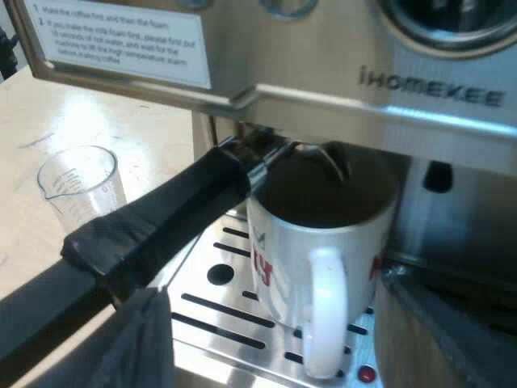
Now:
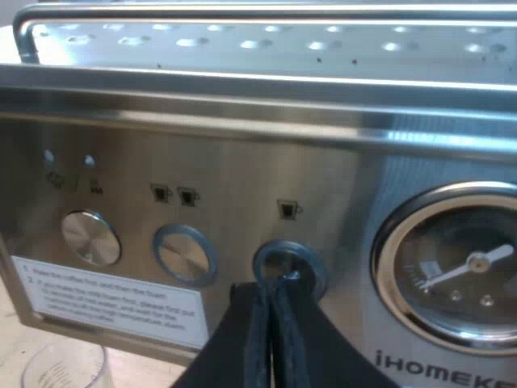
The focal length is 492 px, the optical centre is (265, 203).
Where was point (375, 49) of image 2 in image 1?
out of view
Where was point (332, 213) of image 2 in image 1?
out of view
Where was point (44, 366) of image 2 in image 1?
[57, 171]
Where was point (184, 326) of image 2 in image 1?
[186, 60]
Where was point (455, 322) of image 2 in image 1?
[435, 26]
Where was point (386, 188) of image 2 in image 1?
out of view
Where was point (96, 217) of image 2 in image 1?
out of view
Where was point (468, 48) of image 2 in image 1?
out of view
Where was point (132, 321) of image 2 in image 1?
[137, 60]
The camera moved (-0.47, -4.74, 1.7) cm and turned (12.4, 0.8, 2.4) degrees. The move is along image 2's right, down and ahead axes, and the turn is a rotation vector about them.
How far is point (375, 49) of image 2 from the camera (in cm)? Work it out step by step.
Match in image 1: out of view, so can't triangulate
Estimated depth ≈ 10.8 cm
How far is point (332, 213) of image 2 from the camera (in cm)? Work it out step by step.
Match in image 1: out of view, so can't triangulate
Estimated depth ≈ 11.3 cm
